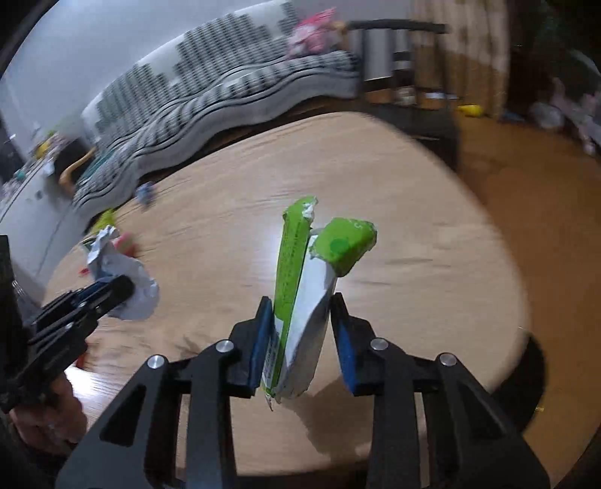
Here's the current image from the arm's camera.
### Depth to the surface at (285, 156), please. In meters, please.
0.36 meters or so.

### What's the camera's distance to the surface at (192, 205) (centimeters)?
About 35 centimeters.

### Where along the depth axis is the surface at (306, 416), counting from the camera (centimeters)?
The surface at (306, 416) sits about 14 centimeters away.

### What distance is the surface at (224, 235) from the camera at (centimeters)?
28 centimeters or so.

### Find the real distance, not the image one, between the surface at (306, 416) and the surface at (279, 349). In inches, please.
Estimated: 4 inches.

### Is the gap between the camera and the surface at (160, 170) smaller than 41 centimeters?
No.

